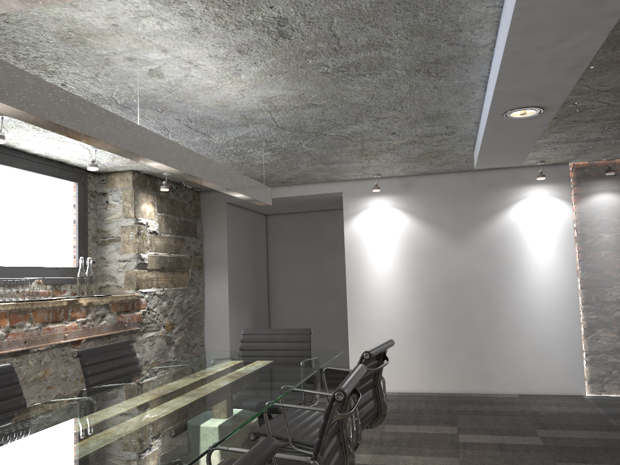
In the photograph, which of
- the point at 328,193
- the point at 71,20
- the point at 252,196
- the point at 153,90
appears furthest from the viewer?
the point at 328,193

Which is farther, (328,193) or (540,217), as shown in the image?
(328,193)

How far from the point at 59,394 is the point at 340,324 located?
154 inches

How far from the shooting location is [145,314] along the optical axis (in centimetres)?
486

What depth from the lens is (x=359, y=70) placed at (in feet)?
8.89

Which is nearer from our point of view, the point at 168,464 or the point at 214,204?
the point at 168,464

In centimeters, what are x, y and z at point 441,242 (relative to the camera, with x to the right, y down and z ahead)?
(130, 10, 551)

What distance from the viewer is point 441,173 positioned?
556 centimetres

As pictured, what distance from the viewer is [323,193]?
5.84m

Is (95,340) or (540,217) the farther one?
(540,217)

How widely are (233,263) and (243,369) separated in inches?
136

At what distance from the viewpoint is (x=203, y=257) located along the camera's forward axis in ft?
20.1

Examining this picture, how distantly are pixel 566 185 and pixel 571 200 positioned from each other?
0.15 m

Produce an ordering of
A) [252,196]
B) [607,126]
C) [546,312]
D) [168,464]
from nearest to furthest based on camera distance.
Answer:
[168,464] < [252,196] < [607,126] < [546,312]

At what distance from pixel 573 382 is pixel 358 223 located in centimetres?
249

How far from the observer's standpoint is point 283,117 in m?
3.44

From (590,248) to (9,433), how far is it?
4414mm

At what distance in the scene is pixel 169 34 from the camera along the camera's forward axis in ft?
7.33

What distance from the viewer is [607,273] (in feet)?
13.8

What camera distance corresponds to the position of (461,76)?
2.84 metres

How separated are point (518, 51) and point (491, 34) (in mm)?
211

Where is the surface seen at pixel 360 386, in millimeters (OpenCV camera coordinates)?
(229, 699, 2541)

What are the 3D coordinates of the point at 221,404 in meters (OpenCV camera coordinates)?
(-0.32, 0.63, 2.02)
